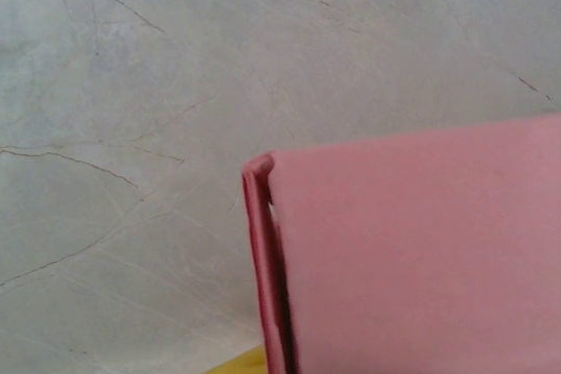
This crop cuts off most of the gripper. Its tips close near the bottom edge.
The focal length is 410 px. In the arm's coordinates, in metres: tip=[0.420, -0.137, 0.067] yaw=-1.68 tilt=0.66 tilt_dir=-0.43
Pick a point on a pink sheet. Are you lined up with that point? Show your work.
Pink sheet: pixel (449, 293)
Going straight down, the gripper lands at: (272, 339)
Offset right in the picture ≈ 0.002 m
Offset up in the picture ≈ 0.018 m
Picture right, in the arm's axes = (cos(yaw), sin(yaw)) = (cos(-1.68), sin(-1.68)) = (-0.109, -0.994)
Picture up, in the arm's axes = (-sin(yaw), cos(yaw)) = (0.994, -0.109)
Move = offset right × picture right + offset up × picture up = 0.002 × (-0.109, -0.994) + 0.018 × (0.994, -0.109) = (0.018, -0.004) m
Target = tip + move = (0.420, -0.137) + (0.018, -0.004) = (0.438, -0.141) m
Distance to move = √(0.018² + (-0.004)²) = 0.018 m
Lined up (within 0.02 m)? 0.018 < 0.02, so yes
